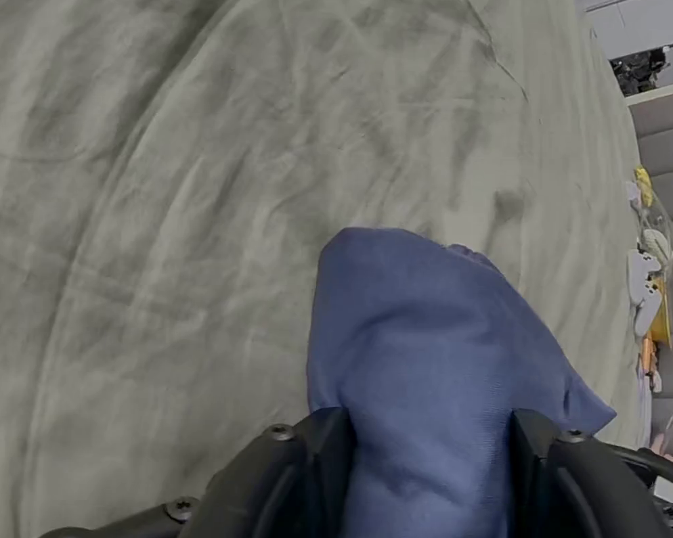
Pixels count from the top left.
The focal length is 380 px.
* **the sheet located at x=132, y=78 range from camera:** 8 centimeters
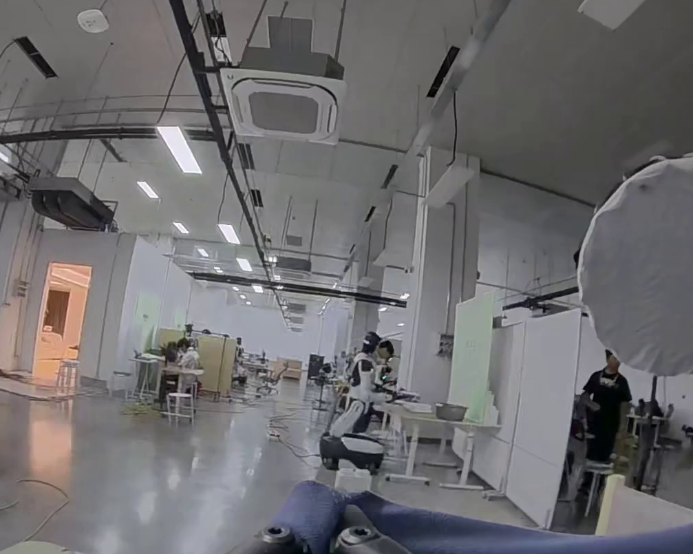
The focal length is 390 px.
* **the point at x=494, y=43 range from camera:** 420 centimeters
